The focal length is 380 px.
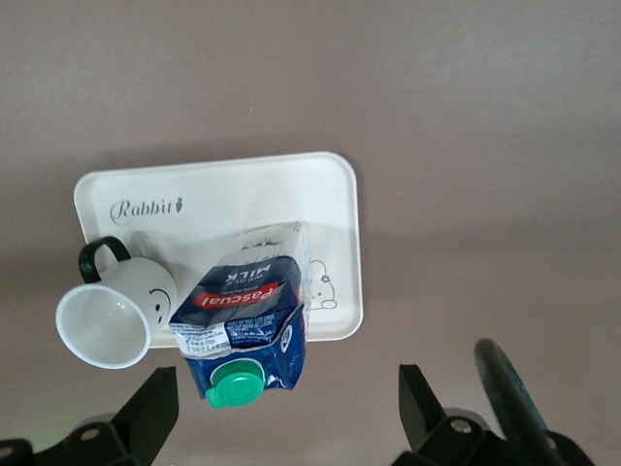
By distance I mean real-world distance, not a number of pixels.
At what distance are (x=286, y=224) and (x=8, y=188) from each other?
0.318 metres

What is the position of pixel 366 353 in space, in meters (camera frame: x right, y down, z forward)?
(0.066, 0.148, 0.464)

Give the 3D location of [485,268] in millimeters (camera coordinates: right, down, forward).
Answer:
(194, 38, 420)

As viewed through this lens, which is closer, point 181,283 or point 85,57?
point 85,57

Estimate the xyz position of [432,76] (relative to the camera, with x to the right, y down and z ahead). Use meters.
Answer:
(0.115, -0.152, 0.359)

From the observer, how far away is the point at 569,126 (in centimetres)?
36.7

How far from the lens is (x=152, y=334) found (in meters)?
0.374

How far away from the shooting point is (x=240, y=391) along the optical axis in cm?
21.9

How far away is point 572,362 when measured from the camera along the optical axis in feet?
1.485

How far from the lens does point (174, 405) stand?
0.476 feet

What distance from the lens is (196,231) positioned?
419 mm

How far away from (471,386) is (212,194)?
1.295ft

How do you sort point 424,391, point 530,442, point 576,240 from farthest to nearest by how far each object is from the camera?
1. point 576,240
2. point 424,391
3. point 530,442

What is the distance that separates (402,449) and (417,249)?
0.293 metres

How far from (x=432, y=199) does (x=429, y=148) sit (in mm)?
54

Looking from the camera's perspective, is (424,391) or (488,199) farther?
(488,199)

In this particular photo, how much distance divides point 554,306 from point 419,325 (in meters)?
0.155

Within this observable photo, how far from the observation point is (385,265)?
425mm

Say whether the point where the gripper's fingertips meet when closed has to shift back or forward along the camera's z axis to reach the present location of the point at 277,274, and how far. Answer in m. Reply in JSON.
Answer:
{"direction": "forward", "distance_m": 0.115}

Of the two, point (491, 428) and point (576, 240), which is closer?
point (576, 240)

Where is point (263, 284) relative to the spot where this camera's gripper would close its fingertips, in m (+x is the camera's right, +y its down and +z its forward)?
(-0.024, -0.024, 0.102)

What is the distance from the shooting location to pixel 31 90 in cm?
38.4

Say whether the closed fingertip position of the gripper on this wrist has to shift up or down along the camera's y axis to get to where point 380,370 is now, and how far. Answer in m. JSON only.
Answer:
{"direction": "down", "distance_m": 0.111}

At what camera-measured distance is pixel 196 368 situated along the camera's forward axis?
9.02 inches

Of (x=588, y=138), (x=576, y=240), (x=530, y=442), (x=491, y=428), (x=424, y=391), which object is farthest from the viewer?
(x=491, y=428)

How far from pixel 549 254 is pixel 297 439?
398 mm

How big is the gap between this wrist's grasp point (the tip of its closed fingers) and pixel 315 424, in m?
0.395
